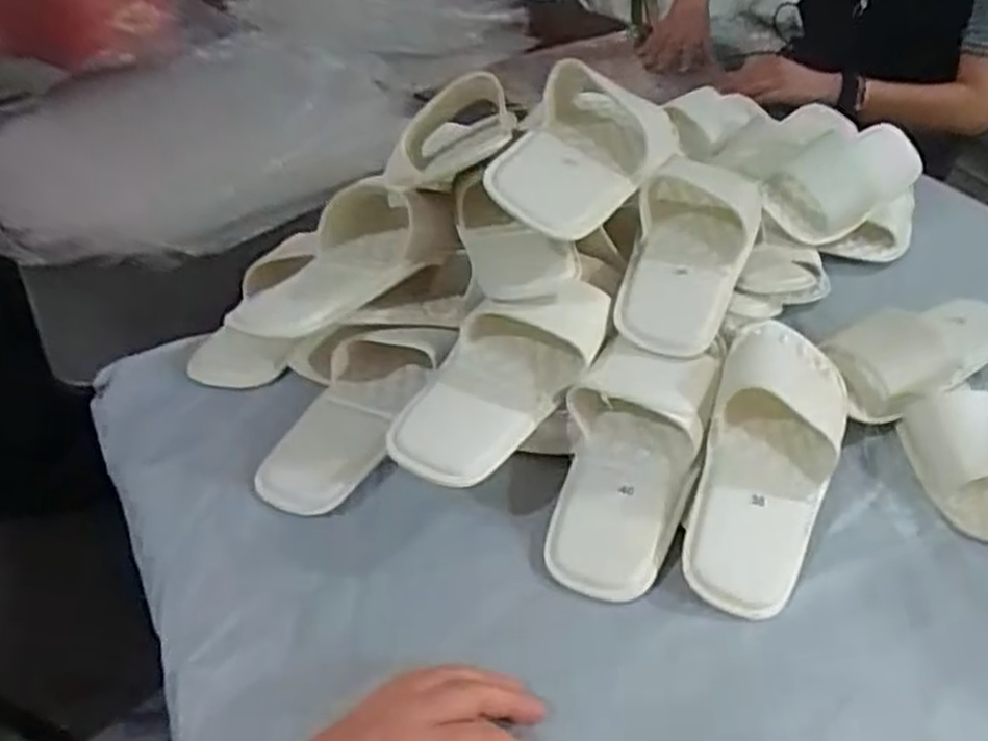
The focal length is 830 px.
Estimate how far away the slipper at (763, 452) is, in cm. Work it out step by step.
Edges: (799, 333), (731, 614)
True span across the view ≈ 20.3 cm
Span in pixels = √((799 − 731)² + (614 − 333)²) = 289 px
Depth = focal length × true span ÷ span in pixels = 830 × 20.3 ÷ 289 = 58.3 cm
